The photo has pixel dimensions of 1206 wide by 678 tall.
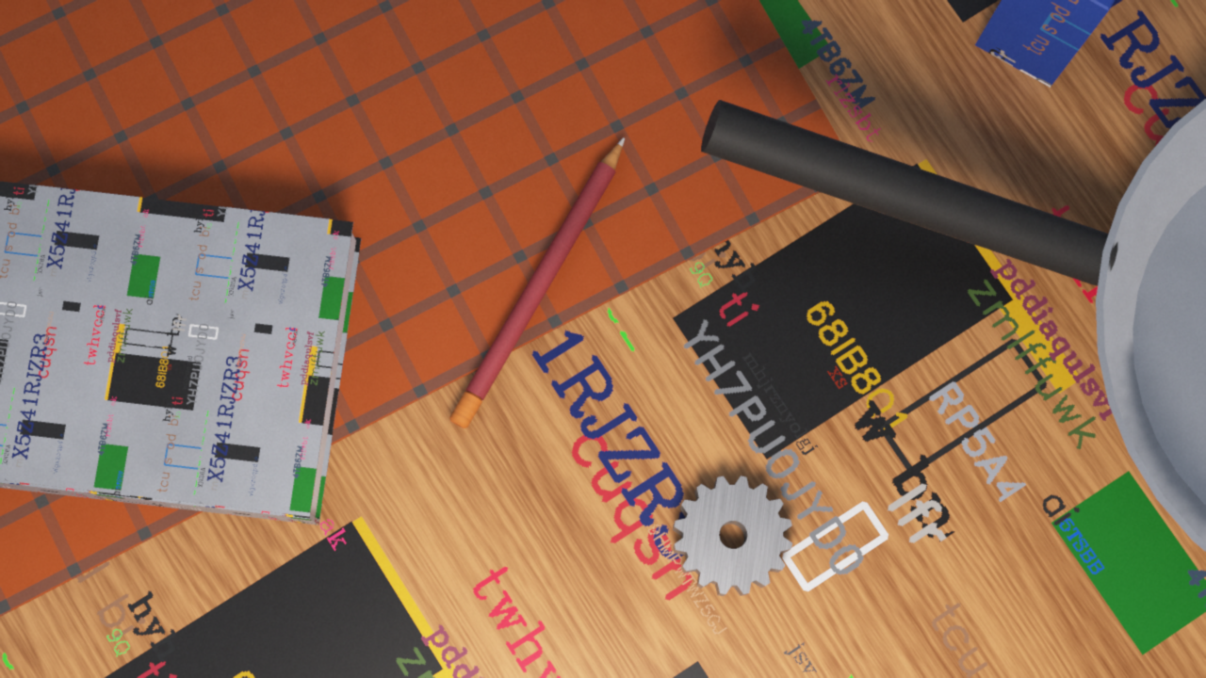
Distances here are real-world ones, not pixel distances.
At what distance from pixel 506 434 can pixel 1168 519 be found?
278mm

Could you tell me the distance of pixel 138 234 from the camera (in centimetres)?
74.0

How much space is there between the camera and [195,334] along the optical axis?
2.403 feet

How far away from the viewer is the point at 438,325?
762mm

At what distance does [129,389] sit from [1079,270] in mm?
386

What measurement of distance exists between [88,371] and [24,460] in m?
0.04

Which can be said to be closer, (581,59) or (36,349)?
(36,349)

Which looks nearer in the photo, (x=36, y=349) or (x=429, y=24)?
(x=36, y=349)

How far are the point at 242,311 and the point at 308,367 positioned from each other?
36 mm

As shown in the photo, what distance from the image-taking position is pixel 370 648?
0.74m

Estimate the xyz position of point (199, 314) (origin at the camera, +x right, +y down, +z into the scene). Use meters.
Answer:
(-0.164, -0.010, 0.734)

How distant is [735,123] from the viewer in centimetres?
70.3

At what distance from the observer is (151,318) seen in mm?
734

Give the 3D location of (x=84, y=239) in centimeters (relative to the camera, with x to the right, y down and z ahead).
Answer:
(-21.3, -4.1, 74.0)

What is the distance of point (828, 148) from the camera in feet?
2.33

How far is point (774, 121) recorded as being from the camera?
0.71m
